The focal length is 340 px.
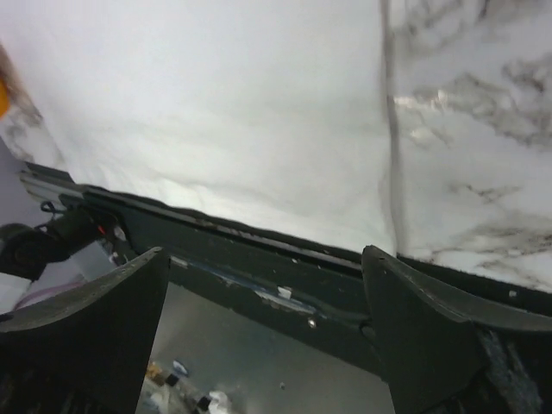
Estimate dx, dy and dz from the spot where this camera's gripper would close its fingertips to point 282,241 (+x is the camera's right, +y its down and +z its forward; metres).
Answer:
(0.010, 0.011, 0.170)

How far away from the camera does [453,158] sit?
18.6 cm

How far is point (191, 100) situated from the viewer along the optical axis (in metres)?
0.28

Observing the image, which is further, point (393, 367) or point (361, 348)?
point (361, 348)

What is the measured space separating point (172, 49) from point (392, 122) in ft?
0.60

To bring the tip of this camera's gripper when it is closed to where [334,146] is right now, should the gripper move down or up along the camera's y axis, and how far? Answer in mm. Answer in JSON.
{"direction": "up", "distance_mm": 61}

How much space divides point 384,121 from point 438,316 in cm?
14.5

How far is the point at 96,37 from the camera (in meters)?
0.31

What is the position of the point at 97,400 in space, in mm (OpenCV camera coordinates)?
(-48, 51, 89)

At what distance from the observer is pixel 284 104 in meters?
0.23

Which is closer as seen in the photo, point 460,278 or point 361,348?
point 460,278

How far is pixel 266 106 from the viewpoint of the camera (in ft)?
0.79

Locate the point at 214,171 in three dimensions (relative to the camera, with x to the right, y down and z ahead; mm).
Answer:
(-59, -35, 315)

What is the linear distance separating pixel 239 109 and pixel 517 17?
174mm

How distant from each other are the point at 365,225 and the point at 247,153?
110mm

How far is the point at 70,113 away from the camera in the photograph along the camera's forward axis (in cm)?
42.5

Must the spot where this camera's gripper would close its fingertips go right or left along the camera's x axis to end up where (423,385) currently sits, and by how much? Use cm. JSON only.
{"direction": "right", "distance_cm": 4.3}

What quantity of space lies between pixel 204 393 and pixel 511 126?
0.80m

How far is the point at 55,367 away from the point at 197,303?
17.67 inches

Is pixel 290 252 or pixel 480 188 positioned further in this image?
pixel 290 252

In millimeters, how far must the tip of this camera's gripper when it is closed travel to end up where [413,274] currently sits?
66

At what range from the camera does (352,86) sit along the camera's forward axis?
0.648 feet

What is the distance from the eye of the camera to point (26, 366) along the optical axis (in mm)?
65

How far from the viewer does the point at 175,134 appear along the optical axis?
12.58 inches

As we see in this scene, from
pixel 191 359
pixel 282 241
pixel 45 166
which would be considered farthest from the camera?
pixel 191 359

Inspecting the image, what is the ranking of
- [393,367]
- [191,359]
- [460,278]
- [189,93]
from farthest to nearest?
1. [191,359]
2. [189,93]
3. [460,278]
4. [393,367]

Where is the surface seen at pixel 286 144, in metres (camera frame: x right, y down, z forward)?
(0.006, -0.047, 0.248)
